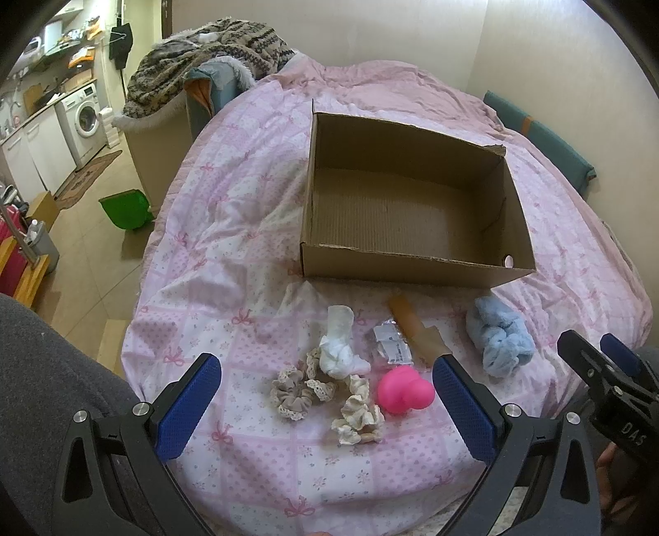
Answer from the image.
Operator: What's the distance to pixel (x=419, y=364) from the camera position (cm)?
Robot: 24.2 cm
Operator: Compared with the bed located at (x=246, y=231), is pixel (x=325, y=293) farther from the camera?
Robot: No
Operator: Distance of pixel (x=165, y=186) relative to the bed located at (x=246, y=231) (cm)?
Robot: 72.8 cm
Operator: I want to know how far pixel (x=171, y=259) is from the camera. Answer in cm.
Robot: 30.2 cm
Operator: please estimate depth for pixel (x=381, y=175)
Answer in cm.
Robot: 36.1 cm
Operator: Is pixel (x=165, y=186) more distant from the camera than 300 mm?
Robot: Yes
